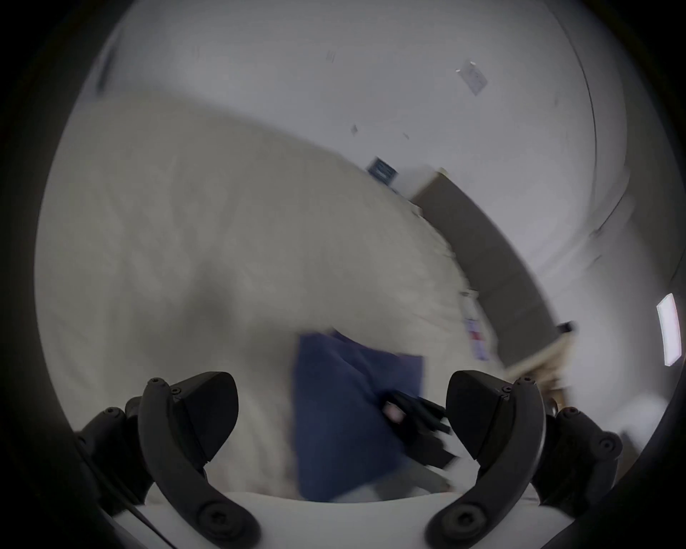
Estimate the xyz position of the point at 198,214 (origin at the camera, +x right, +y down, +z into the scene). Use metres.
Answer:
(-0.214, -0.088, 0.241)

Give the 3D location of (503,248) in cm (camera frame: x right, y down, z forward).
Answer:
(68.7, -11.5, 68.9)

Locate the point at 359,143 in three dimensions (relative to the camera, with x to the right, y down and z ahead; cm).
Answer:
(8.5, -72.8, 96.6)

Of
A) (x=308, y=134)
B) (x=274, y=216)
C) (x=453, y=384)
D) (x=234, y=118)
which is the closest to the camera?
(x=453, y=384)

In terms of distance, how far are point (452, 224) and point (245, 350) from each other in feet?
3.458

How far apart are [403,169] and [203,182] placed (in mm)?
1172

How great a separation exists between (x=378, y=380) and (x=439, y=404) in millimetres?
189

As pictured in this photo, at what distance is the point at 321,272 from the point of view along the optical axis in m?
0.336

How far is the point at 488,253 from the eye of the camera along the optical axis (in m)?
0.742

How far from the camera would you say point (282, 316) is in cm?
24.4

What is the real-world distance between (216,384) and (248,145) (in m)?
0.627

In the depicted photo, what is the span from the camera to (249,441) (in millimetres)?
135

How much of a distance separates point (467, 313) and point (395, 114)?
3.437 feet

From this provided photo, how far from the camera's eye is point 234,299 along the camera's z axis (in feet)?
0.707

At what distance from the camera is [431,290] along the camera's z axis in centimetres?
57.3

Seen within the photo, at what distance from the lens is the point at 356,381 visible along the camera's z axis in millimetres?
243

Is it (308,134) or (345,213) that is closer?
(345,213)

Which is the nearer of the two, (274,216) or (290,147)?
(274,216)

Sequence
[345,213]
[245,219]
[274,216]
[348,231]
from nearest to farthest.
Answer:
[245,219]
[274,216]
[348,231]
[345,213]

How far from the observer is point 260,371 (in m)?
0.188

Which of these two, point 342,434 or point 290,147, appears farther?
point 290,147

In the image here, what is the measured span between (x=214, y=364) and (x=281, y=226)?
0.251m

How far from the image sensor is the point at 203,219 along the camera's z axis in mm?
242
